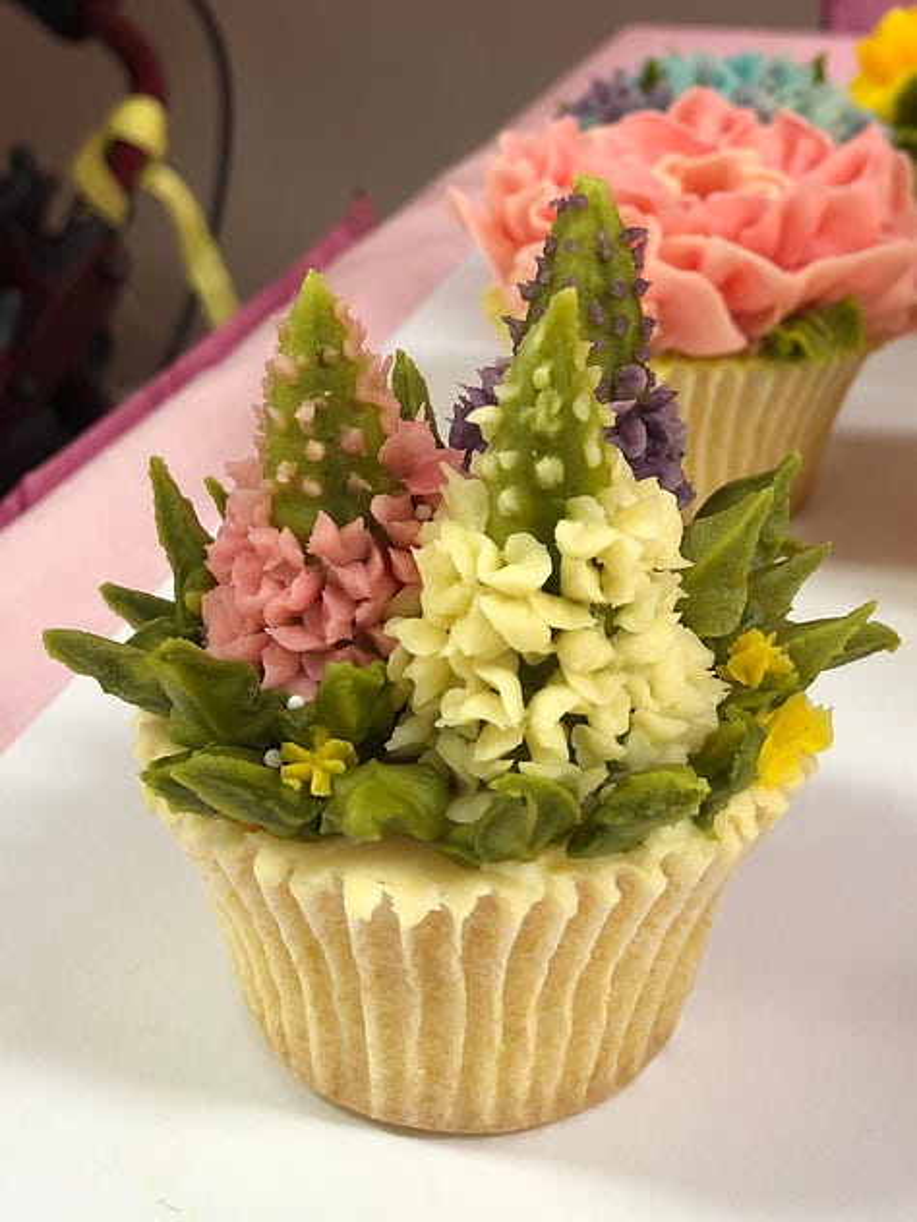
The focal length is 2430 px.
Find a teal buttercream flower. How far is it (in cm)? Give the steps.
Pixel: (728, 82)
Edge pixels: (565, 105), (871, 116)
Size in pixels = √((871 - 565)² + (116 - 105)²) = 306 px
Actual size ≈ 6.1 cm
Depth = focal length × actual size / size in pixels = 2430 × 6.1 / 306 = 48.4 cm
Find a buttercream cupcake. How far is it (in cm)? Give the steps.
Pixel: (473, 706)
Edge pixels: (442, 1124), (589, 180)
Size in pixels = √((589 - 442)² + (1124 - 180)²) = 955 px
Actual size ≈ 10.7 cm
Depth = focal length × actual size / size in pixels = 2430 × 10.7 / 955 = 27.2 cm
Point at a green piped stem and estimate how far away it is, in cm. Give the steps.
Pixel: (324, 416)
Edge pixels: (306, 540), (318, 273)
Size in pixels = √((318 - 306)² + (540 - 273)²) = 267 px
Actual size ≈ 3.0 cm
Depth = focal length × actual size / size in pixels = 2430 × 3.0 / 267 = 27.3 cm
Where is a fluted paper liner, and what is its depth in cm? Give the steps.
Pixel: (469, 961)
Edge pixels: (236, 967), (701, 950)
Size in pixels = √((701 - 236)² + (967 - 950)²) = 465 px
Actual size ≈ 5.5 cm
Depth = focal length × actual size / size in pixels = 2430 × 5.5 / 465 = 28.7 cm
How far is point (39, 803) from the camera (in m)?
0.345
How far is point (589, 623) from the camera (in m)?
0.263
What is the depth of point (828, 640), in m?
0.285
